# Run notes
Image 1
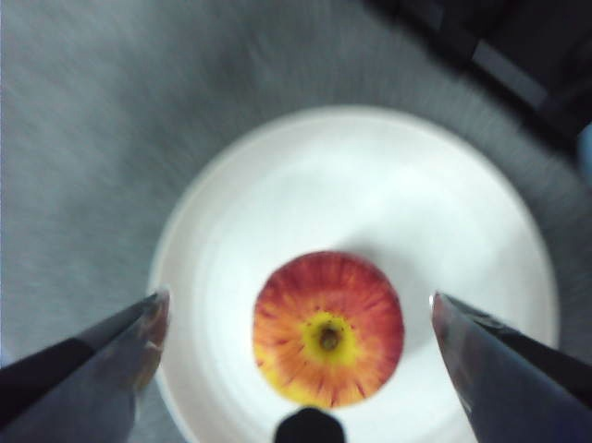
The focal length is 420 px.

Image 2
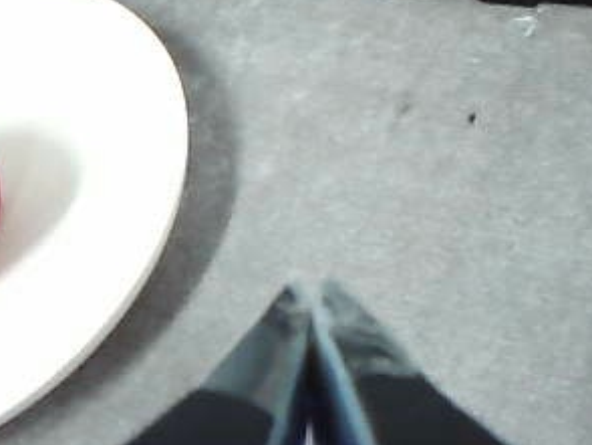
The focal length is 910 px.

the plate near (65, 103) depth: 14 inches
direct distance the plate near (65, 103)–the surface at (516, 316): 7 inches
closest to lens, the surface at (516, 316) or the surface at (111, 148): the surface at (516, 316)
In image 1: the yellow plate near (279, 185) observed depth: 9 inches
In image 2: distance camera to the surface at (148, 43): 13 inches
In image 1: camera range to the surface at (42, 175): 11 inches
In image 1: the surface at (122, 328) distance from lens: 4 inches
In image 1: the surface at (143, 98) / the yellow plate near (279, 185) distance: 4 inches
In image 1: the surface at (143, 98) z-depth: 11 inches
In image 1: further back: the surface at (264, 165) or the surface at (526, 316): the surface at (264, 165)
